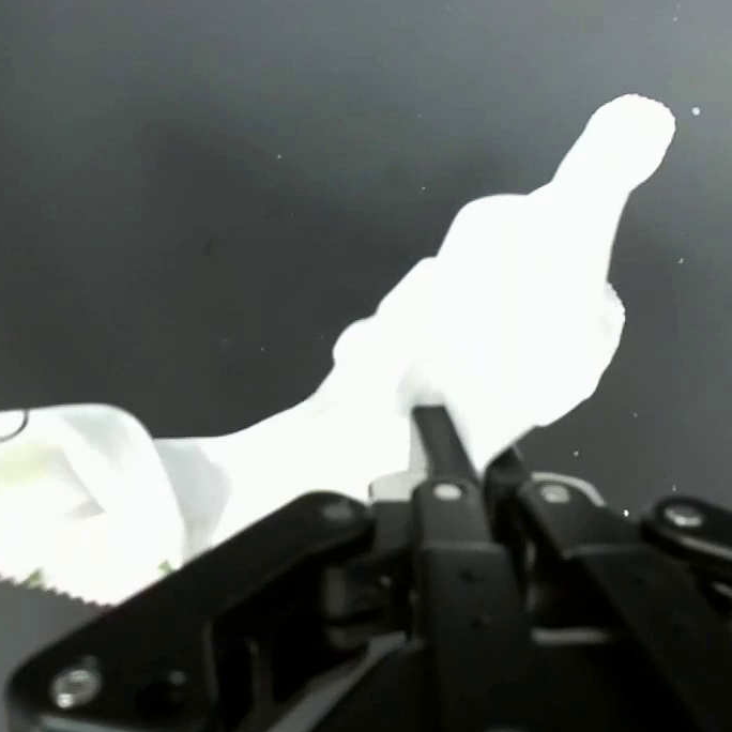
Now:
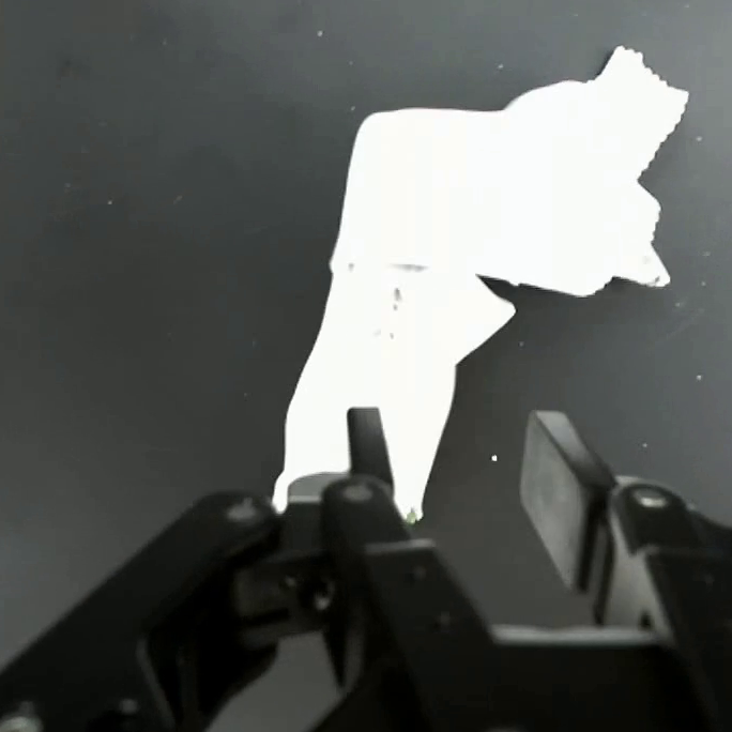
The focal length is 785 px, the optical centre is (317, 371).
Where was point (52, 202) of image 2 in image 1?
[213, 352]
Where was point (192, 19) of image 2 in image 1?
[314, 189]
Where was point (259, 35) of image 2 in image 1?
[374, 194]
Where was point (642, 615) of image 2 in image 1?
on the gripper
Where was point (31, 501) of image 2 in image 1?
hidden
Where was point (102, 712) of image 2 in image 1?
on the gripper
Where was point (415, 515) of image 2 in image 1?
hidden
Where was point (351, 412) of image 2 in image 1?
moved
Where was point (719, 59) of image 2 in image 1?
out of view
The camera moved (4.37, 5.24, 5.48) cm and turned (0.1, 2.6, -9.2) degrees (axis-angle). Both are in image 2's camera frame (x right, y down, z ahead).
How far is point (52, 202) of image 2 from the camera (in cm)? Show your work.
In image 1: (213, 352)
Lens distortion: small
Corrected for the turn = (213, 352) rotated by (-0.1, -2.6, 9.2) degrees = (181, 334)
Parallax in y = 334 - 202 = 132 px
Pixels from centre = 334 - 371 = -37 px
Depth = (focal length × move down - pixels from centre × move ahead) / parallax = (785 × 5.24 - (-37) × 5.48) / 132 = (4113.4 - (-202.76)) / 132 = 4316.16 / 132 = 32.7 cm
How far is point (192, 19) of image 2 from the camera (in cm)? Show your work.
In image 1: (314, 189)
Lens distortion: small
Corrected for the turn = (314, 189) rotated by (-0.1, -2.6, 9.2) degrees = (308, 189)
Parallax in y = 189 - 19 = 170 px
Pixels from centre = 189 - 371 = -182 px
Depth = (focal length × move down - pixels from centre × move ahead) / parallax = (785 × 5.24 - (-182) × 5.48) / 170 = (4113.4 - (-997.36)) / 170 = 5110.76 / 170 = 30.1 cm
